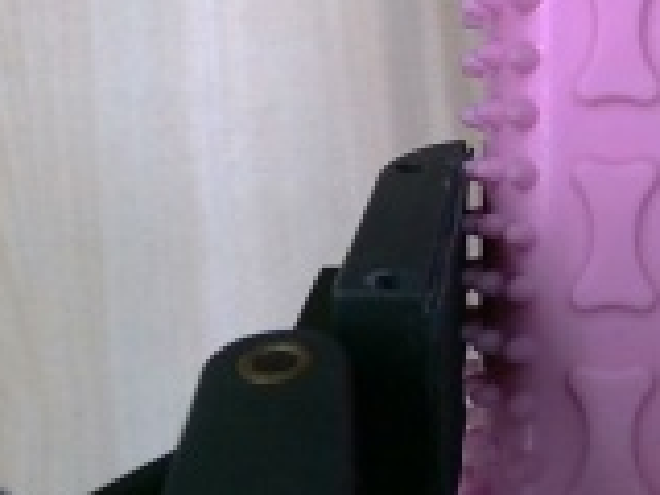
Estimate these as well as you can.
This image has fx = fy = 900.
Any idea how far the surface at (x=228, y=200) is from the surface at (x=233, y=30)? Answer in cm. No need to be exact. 5 cm
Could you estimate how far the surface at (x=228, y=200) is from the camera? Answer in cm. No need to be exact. 29 cm
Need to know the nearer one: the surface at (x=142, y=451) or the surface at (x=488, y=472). The surface at (x=488, y=472)
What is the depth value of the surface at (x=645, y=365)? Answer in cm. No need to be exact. 7 cm
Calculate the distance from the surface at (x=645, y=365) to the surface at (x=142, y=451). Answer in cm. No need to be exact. 24 cm
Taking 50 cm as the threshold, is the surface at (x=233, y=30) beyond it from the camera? No
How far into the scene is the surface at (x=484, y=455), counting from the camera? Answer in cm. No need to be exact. 8 cm
